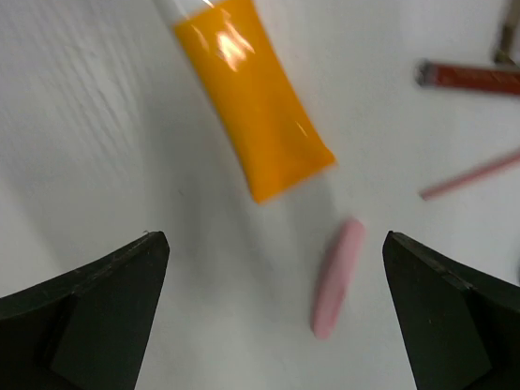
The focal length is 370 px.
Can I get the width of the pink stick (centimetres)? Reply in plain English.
Around 2.0 centimeters, I'd say.
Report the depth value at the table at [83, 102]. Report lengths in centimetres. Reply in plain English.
Approximately 16.5 centimeters.
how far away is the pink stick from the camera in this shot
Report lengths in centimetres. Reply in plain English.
It's about 21.6 centimeters away.
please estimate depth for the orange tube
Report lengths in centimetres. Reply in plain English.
It's about 17.2 centimeters away.
